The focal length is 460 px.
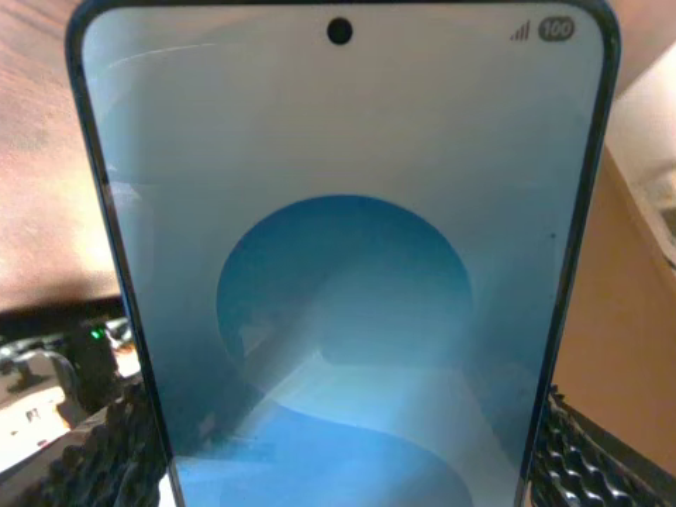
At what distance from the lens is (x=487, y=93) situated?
6.5 cm

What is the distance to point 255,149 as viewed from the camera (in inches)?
2.74

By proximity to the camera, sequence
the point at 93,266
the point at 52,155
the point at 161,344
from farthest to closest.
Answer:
the point at 93,266 → the point at 52,155 → the point at 161,344

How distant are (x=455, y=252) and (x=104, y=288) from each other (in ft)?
1.625

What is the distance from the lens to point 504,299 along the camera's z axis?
7.8 centimetres

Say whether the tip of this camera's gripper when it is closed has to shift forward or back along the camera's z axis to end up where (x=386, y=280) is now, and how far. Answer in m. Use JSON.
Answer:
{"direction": "back", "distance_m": 0.018}

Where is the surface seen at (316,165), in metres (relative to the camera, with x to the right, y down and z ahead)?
(-0.003, -0.013, 0.070)

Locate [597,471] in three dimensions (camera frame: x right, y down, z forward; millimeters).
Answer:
(41, 34, 69)

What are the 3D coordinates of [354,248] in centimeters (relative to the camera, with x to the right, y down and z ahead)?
(0.3, -0.1, 7.5)

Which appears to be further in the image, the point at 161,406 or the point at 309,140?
the point at 161,406

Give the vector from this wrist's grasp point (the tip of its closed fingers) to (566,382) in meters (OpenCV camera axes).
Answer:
(0.436, 0.213, 0.759)

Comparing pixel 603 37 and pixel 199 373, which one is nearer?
pixel 603 37

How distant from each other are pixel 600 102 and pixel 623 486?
55 millimetres

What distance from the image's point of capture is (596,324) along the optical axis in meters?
0.845

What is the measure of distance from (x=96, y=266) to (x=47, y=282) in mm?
39

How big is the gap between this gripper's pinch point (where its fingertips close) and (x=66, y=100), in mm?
172

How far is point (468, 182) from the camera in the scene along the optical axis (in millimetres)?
70

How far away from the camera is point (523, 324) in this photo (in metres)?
0.079

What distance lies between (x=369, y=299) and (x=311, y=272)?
0.011 metres

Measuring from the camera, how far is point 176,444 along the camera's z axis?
3.66 inches

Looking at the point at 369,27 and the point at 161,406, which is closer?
the point at 369,27

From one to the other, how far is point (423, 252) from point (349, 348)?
0.88 inches

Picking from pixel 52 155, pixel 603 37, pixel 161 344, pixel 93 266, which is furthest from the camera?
pixel 93 266

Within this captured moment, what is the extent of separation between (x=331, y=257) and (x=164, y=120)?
3.3 centimetres

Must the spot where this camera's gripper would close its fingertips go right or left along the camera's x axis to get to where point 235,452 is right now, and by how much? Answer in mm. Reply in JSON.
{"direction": "left", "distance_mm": 24}

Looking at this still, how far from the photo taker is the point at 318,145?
0.069 meters

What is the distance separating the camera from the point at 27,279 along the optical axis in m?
0.367
